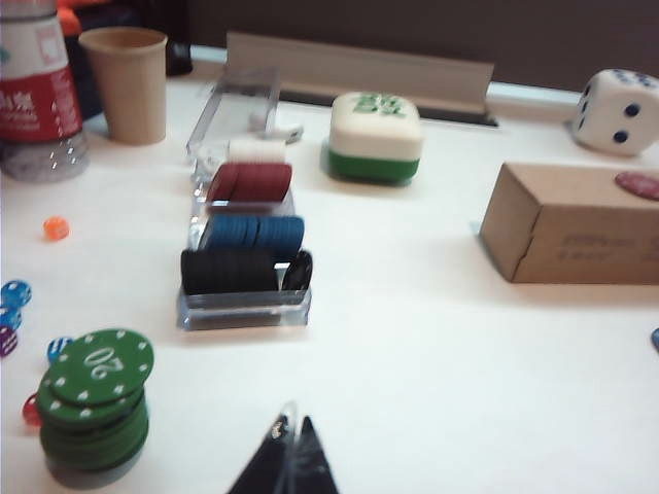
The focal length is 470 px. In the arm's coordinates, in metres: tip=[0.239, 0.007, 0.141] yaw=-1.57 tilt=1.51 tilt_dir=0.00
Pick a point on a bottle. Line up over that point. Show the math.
Bottle: at (36, 93)
Going straight down, the gripper lands: below the picture
Gap right in the picture ~ -0.217 m
Gap up in the picture ~ 0.289 m
Picture right, in the arm's axes = (cos(yaw), sin(yaw)) = (cos(-1.57), sin(-1.57)) = (0.001, -1.000)
Picture up, in the arm's axes = (-sin(yaw), cos(yaw)) = (1.000, 0.001)
Move = gap right * picture right + gap up * picture up = -0.217 * (0.001, -1.000) + 0.289 * (1.000, 0.001) = (0.289, 0.217) m
New position = tip + move = (0.239, 0.007) + (0.289, 0.217) = (0.528, 0.224) m
Distance to move = sqrt(0.289**2 + 0.217**2) = 0.361 m
Already lined up (within 0.02 m)? 0.361 >= 0.02, so no
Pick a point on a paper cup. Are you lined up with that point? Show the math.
Paper cup: at (125, 83)
Going straight down, the gripper lands: below the picture
Gap right in the picture ~ -0.185 m
Gap up in the picture ~ 0.367 m
Picture right, in the arm's axes = (cos(yaw), sin(yaw)) = (cos(-1.57), sin(-1.57)) = (0.001, -1.000)
Picture up, in the arm's axes = (-sin(yaw), cos(yaw)) = (1.000, 0.001)
Move = gap right * picture right + gap up * picture up = -0.185 * (0.001, -1.000) + 0.367 * (1.000, 0.001) = (0.367, 0.185) m
New position = tip + move = (0.239, 0.007) + (0.367, 0.185) = (0.606, 0.192) m
Distance to move = sqrt(0.367**2 + 0.185**2) = 0.411 m
Lined up (within 0.02 m)? 0.411 >= 0.02, so no
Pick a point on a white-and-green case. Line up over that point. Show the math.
White-and-green case: at (376, 137)
Going straight down, the gripper lands: below the picture
Gap right in the picture ~ 0.041 m
Gap up in the picture ~ 0.341 m
Picture right, in the arm's axes = (cos(yaw), sin(yaw)) = (cos(-1.57), sin(-1.57)) = (0.001, -1.000)
Picture up, in the arm's axes = (-sin(yaw), cos(yaw)) = (1.000, 0.001)
Move = gap right * picture right + gap up * picture up = 0.041 * (0.001, -1.000) + 0.341 * (1.000, 0.001) = (0.341, -0.041) m
New position = tip + move = (0.239, 0.007) + (0.341, -0.041) = (0.580, -0.034) m
Distance to move = sqrt(0.341**2 + (-0.041)**2) = 0.343 m
Already lined up (within 0.02 m)? 0.343 >= 0.02, so no
